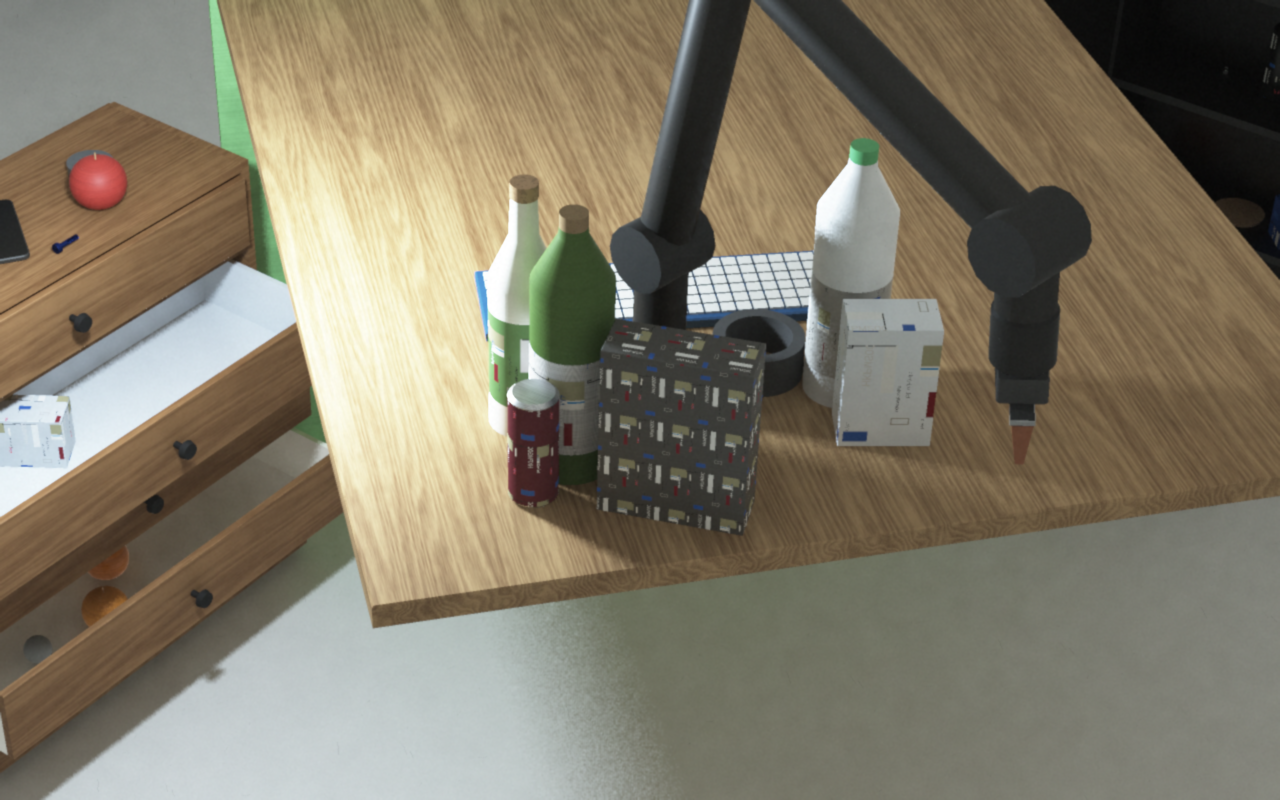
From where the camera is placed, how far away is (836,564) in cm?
384.9

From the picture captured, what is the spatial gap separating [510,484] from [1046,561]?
1.59 metres

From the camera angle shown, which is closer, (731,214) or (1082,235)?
(1082,235)

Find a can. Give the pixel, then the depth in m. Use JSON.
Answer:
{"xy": [533, 443], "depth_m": 2.452}

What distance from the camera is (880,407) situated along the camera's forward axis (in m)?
2.58

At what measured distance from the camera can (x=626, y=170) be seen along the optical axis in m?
3.06

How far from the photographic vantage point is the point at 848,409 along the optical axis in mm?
2579

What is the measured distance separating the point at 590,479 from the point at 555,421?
0.12m

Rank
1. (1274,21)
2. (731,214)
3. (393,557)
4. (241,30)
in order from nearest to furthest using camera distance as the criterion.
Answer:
(393,557) → (731,214) → (241,30) → (1274,21)

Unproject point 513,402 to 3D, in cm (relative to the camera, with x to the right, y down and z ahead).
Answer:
(-12.8, 0.3, 243.5)

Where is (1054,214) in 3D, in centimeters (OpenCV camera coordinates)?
(36.7, -16.4, 212.9)

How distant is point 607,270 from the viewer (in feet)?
7.95

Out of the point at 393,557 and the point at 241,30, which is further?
the point at 241,30

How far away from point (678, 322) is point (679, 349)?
19.5 cm

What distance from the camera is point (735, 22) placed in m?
2.32

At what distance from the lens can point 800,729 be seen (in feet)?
11.62

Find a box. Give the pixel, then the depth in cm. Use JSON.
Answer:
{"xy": [887, 372], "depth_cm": 255.2}

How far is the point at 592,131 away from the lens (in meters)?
3.14

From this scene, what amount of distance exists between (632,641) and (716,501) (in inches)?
49.49
